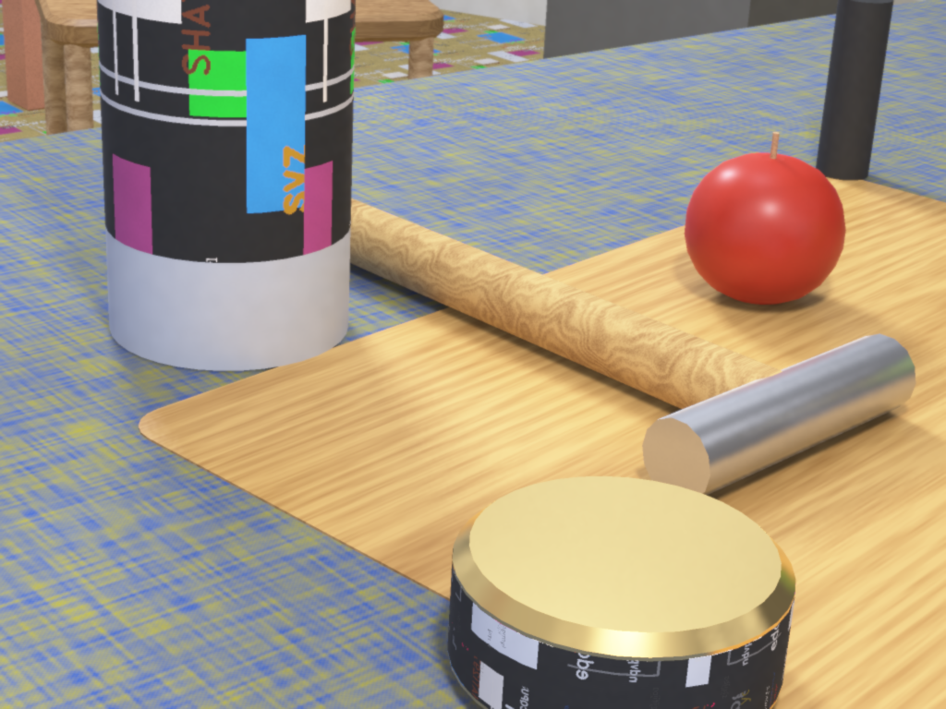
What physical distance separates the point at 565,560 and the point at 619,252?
330 millimetres

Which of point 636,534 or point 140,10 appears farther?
point 140,10

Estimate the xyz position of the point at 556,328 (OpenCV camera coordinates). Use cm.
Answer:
(3.0, -0.9, 60.2)

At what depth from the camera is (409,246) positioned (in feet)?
2.15

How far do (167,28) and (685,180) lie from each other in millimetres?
349

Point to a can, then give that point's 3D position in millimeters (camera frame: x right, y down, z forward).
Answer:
[618,600], at (34, 58, 396)

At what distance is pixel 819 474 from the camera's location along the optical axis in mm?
540

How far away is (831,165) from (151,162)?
0.40m

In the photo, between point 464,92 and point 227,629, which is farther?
point 464,92

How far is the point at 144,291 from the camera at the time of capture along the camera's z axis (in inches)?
23.15

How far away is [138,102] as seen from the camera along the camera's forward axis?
0.56 metres

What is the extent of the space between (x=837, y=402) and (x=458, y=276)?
0.518 feet

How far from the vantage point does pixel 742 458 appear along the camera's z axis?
51.6cm

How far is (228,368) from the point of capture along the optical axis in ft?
1.94

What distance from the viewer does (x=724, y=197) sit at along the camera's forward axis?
0.65 metres

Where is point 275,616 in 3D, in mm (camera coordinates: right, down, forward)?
(-52, 69, 449)

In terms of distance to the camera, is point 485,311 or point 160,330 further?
point 485,311

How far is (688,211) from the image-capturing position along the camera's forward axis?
2.196ft
